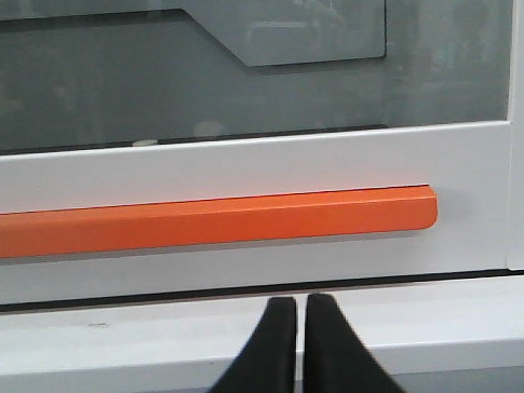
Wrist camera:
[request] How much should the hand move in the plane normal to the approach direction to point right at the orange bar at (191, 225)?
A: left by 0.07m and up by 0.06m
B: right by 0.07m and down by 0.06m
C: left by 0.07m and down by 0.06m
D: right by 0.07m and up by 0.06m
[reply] C: left by 0.07m and down by 0.06m
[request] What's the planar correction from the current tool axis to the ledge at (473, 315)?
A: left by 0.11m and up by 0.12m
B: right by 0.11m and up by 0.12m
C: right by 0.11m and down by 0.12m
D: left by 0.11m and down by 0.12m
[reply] C: right by 0.11m and down by 0.12m
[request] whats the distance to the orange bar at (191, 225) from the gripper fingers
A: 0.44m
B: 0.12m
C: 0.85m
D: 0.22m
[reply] D: 0.22m
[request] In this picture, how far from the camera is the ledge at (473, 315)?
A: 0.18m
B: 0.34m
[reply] B: 0.34m
